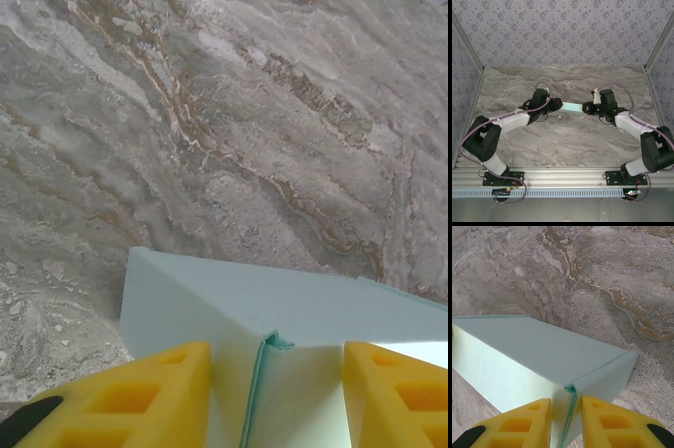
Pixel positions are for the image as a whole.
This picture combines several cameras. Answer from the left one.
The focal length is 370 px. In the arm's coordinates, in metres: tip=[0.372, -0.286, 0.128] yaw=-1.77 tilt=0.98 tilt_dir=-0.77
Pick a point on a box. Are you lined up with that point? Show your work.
Box: pixel (325, 308)
Going straight down, the gripper lands at: (278, 362)
Error right in the image ≈ 0.033 m
Error up in the image ≈ 0.017 m
Image right, in the arm's axes = (cos(yaw), sin(yaw)) = (cos(-1.77), sin(-1.77)) = (-0.198, -0.980)
Image up, in the arm's axes = (-sin(yaw), cos(yaw)) = (0.980, -0.198)
Move = error right × image right + error up × image up = 0.033 × (-0.198, -0.980) + 0.017 × (0.980, -0.198) = (0.010, -0.036) m
New position = tip + move = (0.372, -0.286) + (0.010, -0.036) = (0.382, -0.322) m
Distance to move = √(0.010² + (-0.036)²) = 0.037 m
Lined up (within 0.02 m)? 0.037 ≥ 0.02, so no
